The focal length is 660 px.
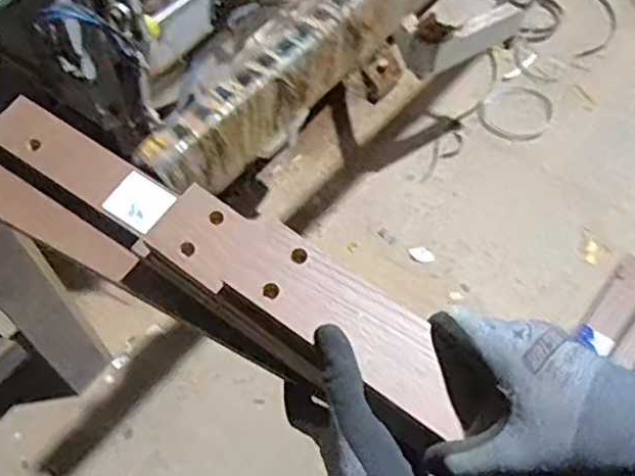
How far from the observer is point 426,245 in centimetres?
183.3

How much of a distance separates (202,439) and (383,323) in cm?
119.1

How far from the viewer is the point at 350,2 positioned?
3.042 feet

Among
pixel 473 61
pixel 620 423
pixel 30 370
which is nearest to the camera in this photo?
pixel 620 423

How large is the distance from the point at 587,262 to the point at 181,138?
1.400 metres

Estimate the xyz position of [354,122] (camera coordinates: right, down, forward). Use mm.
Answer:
(118, -365, 2079)

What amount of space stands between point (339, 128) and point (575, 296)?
851 mm

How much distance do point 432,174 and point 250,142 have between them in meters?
1.176

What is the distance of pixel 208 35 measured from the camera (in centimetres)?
131.8

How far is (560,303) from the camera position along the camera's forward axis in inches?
69.92

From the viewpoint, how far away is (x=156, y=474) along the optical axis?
1.484 meters

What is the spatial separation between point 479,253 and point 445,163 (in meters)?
0.318

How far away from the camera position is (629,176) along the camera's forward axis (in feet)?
6.707

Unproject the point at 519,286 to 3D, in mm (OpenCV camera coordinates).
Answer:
(559, 134, 1796)

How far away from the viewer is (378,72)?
209.1 cm

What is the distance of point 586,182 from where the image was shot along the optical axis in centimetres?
202.1

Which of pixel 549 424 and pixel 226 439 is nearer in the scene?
pixel 549 424

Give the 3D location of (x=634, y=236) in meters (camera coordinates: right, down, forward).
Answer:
(0.936, -0.004, 1.922)

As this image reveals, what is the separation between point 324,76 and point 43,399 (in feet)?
3.465

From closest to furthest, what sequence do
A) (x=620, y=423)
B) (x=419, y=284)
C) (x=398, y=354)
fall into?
(x=620, y=423) < (x=398, y=354) < (x=419, y=284)

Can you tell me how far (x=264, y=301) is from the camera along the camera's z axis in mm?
442

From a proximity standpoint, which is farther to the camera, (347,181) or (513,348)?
(347,181)

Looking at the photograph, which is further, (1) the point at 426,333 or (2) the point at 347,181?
(2) the point at 347,181
